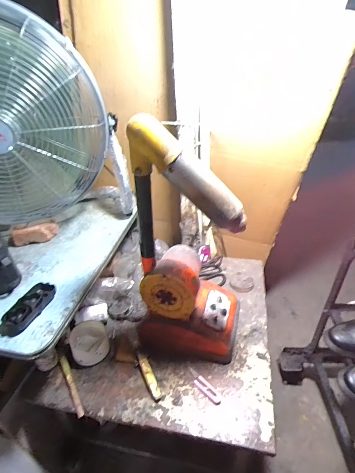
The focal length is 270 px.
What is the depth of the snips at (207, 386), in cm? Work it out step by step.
Edge pixels: (189, 370), (221, 400)
Actual span ≈ 9.7 cm
Span in the image = √((221 − 189)² + (400 − 370)²) = 44 px
Depth = focal length × actual span ÷ span in the image = 270 × 9.7 ÷ 44 = 59.5 cm
